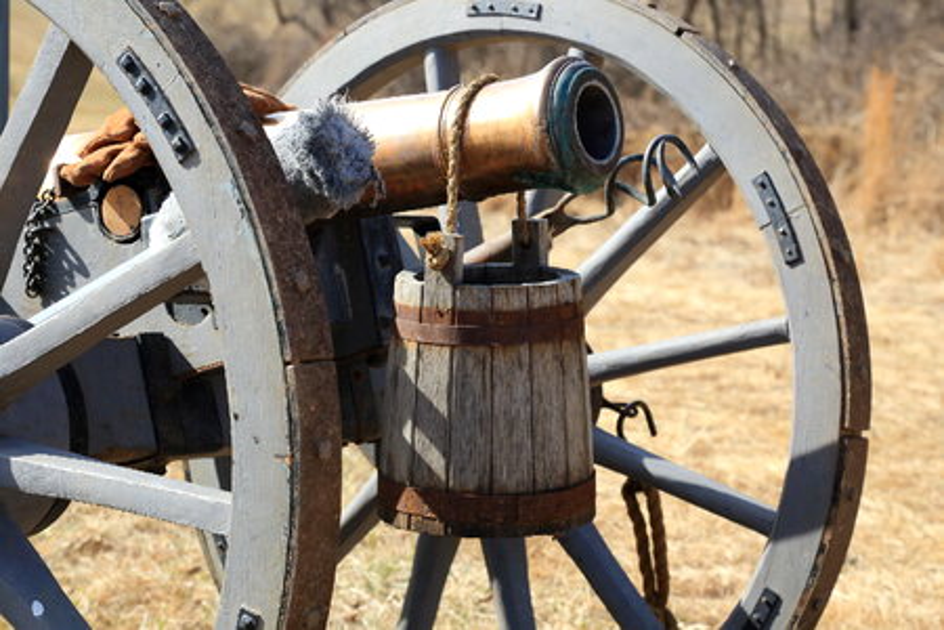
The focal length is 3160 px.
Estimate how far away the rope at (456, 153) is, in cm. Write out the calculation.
Opposite edges: (485, 74), (443, 232)
Real size ≈ 24.1 cm
Size in pixels = sqrt((485 - 443)^2 + (232 - 74)^2) = 163 px
Depth = focal length * real size / size in pixels = 3160 * 24.1 / 163 = 467.2 cm
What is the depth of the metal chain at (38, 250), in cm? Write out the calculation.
Opposite edges: (47, 189), (29, 297)
Real size ≈ 20.5 cm
Size in pixels = sqrt((47 - 29)^2 + (297 - 189)^2) = 109 px
Depth = focal length * real size / size in pixels = 3160 * 20.5 / 109 = 594.3 cm
